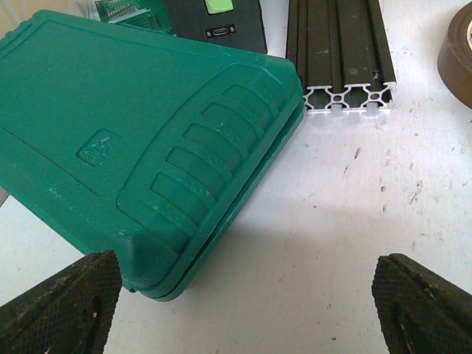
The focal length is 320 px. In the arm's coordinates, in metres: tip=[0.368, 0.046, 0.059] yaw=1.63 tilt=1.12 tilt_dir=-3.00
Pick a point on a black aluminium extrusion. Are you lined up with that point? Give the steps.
Black aluminium extrusion: at (336, 40)
Spot straight below the gripper: (272, 311)
Gap right in the image ≈ 0.050 m
Gap up in the image ≈ 0.147 m
Image right, in the arm's axes = (cos(yaw), sin(yaw)) = (cos(1.63), sin(1.63)) = (-0.059, 0.998)
Image up, in the arm's axes = (-sin(yaw), cos(yaw)) = (-0.998, -0.059)
Move = gap right · image right + gap up · image up = 0.050 · (-0.059, 0.998) + 0.147 · (-0.998, -0.059) = (-0.150, 0.041) m
Target = tip + move = (0.368, 0.046) + (-0.150, 0.041) = (0.218, 0.087) m
Distance to move = √((-0.150)² + 0.041²) = 0.156 m
Lined up (within 0.02 m)? 0.156 ≥ 0.02, so no
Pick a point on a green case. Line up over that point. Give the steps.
Green case: at (135, 136)
Spot straight below the gripper: (272, 311)
Gap right in the image ≈ -0.051 m
Gap up in the image ≈ 0.062 m
Image right, in the arm's axes = (cos(yaw), sin(yaw)) = (cos(1.63), sin(1.63)) = (-0.059, 0.998)
Image up, in the arm's axes = (-sin(yaw), cos(yaw)) = (-0.998, -0.059)
Move = gap right · image right + gap up · image up = -0.051 · (-0.059, 0.998) + 0.062 · (-0.998, -0.059) = (-0.059, -0.055) m
Target = tip + move = (0.368, 0.046) + (-0.059, -0.055) = (0.309, -0.009) m
Distance to move = √((-0.059)² + (-0.055)²) = 0.081 m
Already lined up (within 0.02 m)? 0.081 ≥ 0.02, so no
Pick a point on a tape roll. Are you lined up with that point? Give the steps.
Tape roll: at (463, 72)
Spot straight below the gripper: (272, 311)
Gap right in the image ≈ 0.107 m
Gap up in the image ≈ 0.106 m
Image right, in the arm's axes = (cos(yaw), sin(yaw)) = (cos(1.63), sin(1.63)) = (-0.059, 0.998)
Image up, in the arm's axes = (-sin(yaw), cos(yaw)) = (-0.998, -0.059)
Move = gap right · image right + gap up · image up = 0.107 · (-0.059, 0.998) + 0.106 · (-0.998, -0.059) = (-0.112, 0.101) m
Target = tip + move = (0.368, 0.046) + (-0.112, 0.101) = (0.256, 0.147) m
Distance to move = √((-0.112)² + 0.101²) = 0.151 m
Lined up (within 0.02 m)? 0.151 ≥ 0.02, so no
